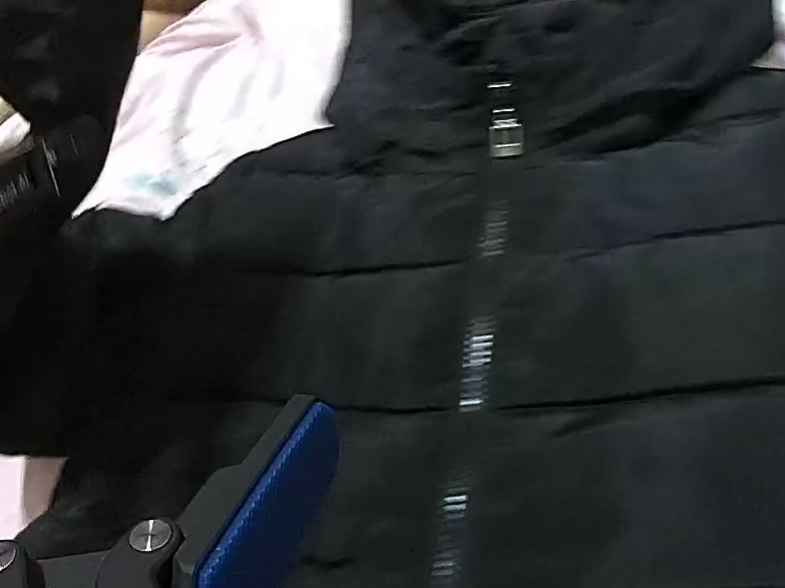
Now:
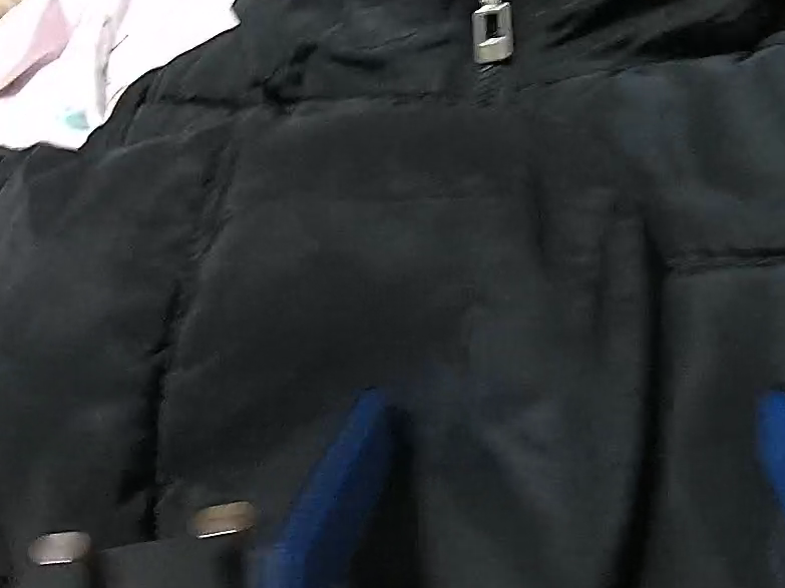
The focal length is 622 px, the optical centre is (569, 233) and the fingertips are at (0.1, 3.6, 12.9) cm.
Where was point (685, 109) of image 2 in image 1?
[615, 174]
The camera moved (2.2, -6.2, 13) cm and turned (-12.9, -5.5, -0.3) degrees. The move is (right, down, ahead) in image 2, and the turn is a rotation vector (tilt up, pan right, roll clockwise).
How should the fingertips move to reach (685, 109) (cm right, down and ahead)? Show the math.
In image 1: (615, 174)
Lens distortion: small
With the camera's turn undone = (615, 174) rotated by (12.9, 5.5, 0.3) degrees = (680, 26)
Shift in y = 26 - 109 = -83 px
Pixels from centre = 26 - 233 = -207 px
Depth = (focal length · move down - pixels from centre · move ahead) / shift = (622 · (-6.2) - (-207) · 13) / (-83) = (-3856.4 - (-2691)) / (-83) = -1165.4 / (-83) = 14.0 cm
Right of the camera = (x - centre x) · depth / focal length = (685 - 569) · 14.0 / 622 = 2.6 cm
Down from the camera = (y - centre y) · depth / focal length = (109 - 233) · 14.0 / 622 = -2.8 cm
From the fingertips = (right, down, depth) - fingertips = (2.6, -2.8, 14.0) - (0.1, 3.6, 12.9) = (2.5, -6.4, 1.1) cm
Would closing now pinch that exact spot? no
